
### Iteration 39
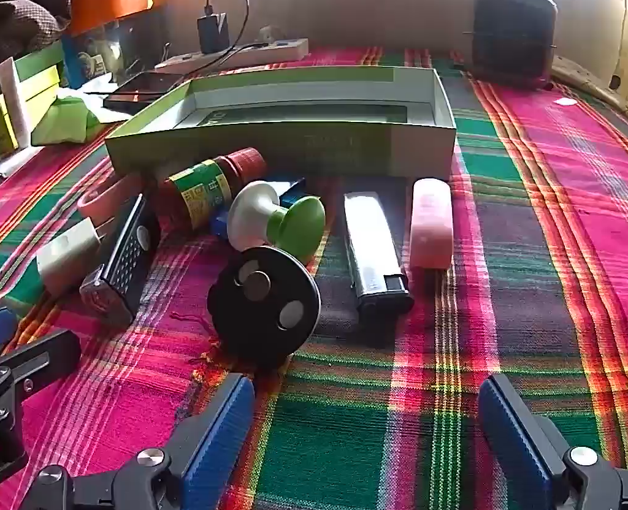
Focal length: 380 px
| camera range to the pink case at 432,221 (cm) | 15.0 |
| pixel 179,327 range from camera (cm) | 14.8 |
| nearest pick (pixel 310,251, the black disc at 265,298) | black disc at 265,298 |

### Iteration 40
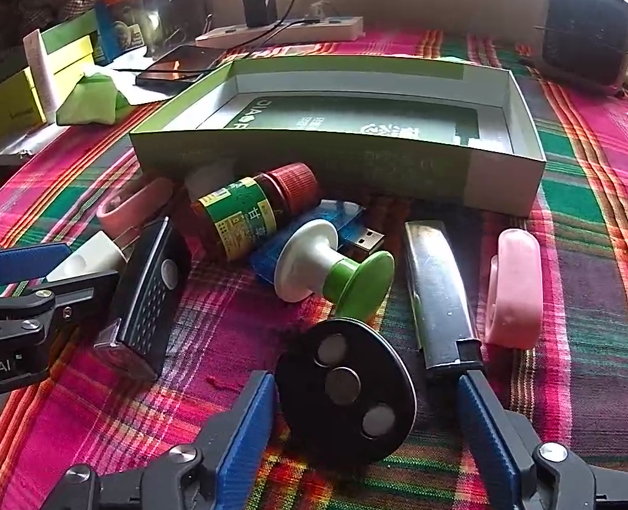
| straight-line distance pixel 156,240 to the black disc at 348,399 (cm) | 10.1 |

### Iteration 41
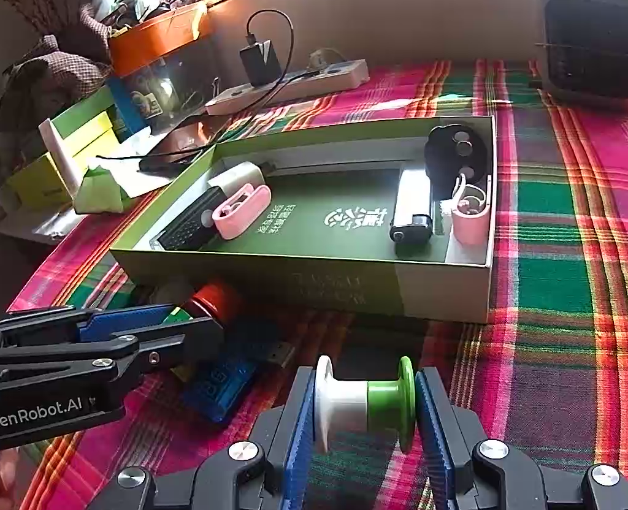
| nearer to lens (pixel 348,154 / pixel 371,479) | pixel 371,479 |

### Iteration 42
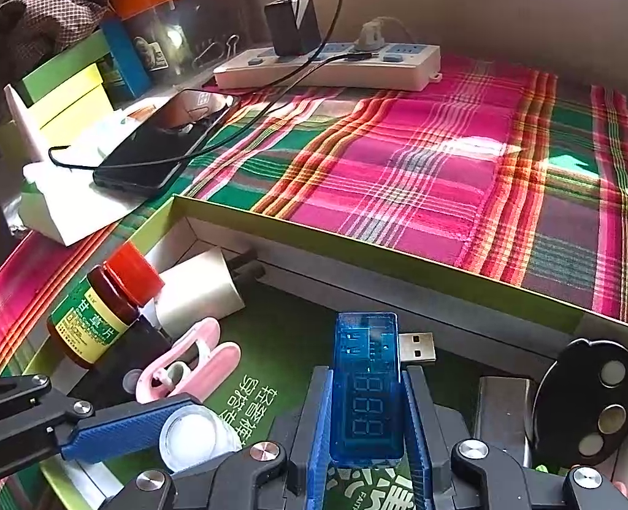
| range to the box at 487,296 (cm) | 12.1 |
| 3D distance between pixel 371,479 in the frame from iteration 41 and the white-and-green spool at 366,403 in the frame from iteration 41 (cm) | 3.8 |
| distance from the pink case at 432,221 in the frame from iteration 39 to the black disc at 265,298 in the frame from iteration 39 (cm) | 7.4 |
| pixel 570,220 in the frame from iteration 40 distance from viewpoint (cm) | 16.7 |
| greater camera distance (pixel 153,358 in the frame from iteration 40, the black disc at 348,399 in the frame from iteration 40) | pixel 153,358 in the frame from iteration 40 |
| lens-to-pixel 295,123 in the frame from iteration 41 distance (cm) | 39.7 |
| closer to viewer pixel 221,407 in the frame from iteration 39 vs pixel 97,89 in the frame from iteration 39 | pixel 221,407 in the frame from iteration 39 |
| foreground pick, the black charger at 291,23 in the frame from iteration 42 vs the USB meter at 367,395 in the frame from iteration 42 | USB meter |
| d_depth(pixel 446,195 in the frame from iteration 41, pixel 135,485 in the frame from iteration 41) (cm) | 16.3 |
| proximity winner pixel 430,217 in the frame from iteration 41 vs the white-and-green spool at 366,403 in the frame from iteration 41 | white-and-green spool at 366,403 in the frame from iteration 41 |
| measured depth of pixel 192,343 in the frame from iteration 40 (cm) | 14.2 |
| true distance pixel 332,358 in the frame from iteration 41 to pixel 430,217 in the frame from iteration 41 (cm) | 9.6 |
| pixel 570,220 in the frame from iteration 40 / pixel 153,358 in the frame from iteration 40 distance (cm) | 20.8 |
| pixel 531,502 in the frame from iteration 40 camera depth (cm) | 5.4 |
